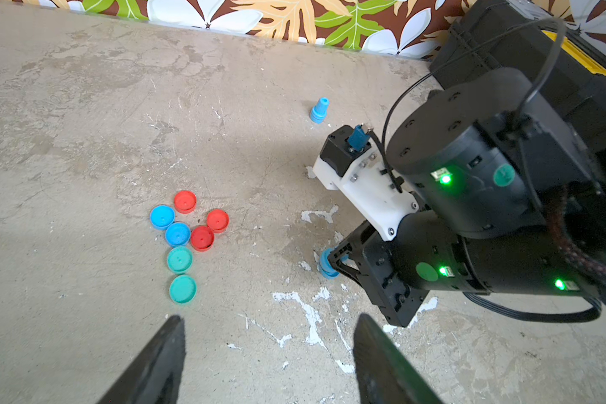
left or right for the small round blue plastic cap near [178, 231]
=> left
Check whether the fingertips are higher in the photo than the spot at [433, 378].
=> yes
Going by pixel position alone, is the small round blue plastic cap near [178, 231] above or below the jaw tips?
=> above
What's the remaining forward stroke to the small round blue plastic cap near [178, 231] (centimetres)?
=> 19.2 cm
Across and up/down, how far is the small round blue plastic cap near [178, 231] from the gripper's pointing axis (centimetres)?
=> left by 10.4 cm, then down by 11.3 cm
